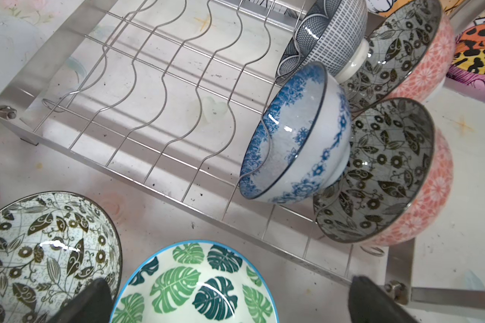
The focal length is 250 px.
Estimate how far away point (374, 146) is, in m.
0.242
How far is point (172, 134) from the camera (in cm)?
29.3
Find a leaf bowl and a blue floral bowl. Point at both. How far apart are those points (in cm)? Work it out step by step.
Leaf bowl: pixel (196, 308), depth ≈ 22.0 cm
Blue floral bowl: pixel (301, 152), depth ≈ 15.5 cm
Gap in the image plane ≈ 14.8 cm
Depth gap = 22.0 − 15.5 = 6.5 cm
Distance = √(gap in the image plane² + depth gap²) = √(14.8² + 6.5²) = 16.2 cm
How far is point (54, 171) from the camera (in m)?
0.264
